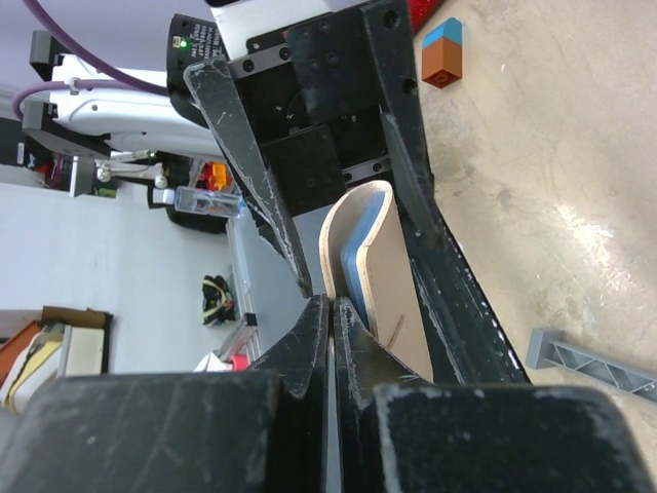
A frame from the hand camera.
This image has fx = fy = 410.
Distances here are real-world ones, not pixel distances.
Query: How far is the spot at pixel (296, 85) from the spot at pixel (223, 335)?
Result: approximately 8.6 feet
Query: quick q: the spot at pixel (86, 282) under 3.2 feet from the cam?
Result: no
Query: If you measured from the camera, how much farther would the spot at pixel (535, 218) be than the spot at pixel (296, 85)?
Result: approximately 0.5 feet
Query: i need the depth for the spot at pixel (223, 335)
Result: approximately 8.7 feet
